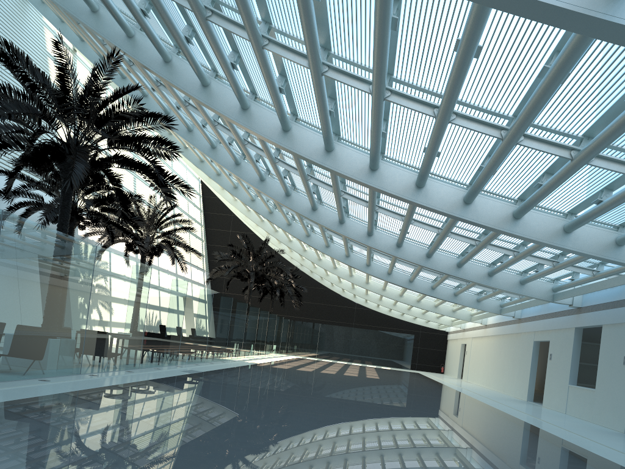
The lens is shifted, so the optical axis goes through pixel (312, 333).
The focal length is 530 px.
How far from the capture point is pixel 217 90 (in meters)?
10.7

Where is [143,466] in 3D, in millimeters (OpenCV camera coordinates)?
(-1499, 1183, 4727)

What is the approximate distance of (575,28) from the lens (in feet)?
13.9

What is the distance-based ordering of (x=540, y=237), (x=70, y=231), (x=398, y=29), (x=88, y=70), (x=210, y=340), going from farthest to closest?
(x=88, y=70), (x=210, y=340), (x=70, y=231), (x=540, y=237), (x=398, y=29)

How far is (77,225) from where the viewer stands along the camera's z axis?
1820 cm

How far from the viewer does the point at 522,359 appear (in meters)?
21.0

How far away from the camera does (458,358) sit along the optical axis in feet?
114

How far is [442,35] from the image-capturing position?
19.9ft

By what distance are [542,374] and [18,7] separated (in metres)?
30.7

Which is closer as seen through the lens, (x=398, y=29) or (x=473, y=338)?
(x=398, y=29)

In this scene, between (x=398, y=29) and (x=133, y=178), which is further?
(x=133, y=178)

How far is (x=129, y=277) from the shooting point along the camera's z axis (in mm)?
12499

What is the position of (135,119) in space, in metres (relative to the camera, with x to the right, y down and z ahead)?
(-3.77, -4.56, 11.34)

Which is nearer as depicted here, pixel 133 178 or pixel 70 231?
pixel 70 231

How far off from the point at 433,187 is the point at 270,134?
11.1ft

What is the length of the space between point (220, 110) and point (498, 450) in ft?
26.9

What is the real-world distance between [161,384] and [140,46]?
22.8 feet

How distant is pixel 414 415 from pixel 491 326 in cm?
1713

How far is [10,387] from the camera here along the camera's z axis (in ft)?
26.6

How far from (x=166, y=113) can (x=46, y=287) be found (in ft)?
32.7

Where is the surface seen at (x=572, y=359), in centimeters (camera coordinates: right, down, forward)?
(785, 78, 1604)

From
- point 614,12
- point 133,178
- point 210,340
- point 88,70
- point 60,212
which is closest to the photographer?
point 614,12

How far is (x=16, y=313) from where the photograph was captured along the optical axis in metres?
8.63
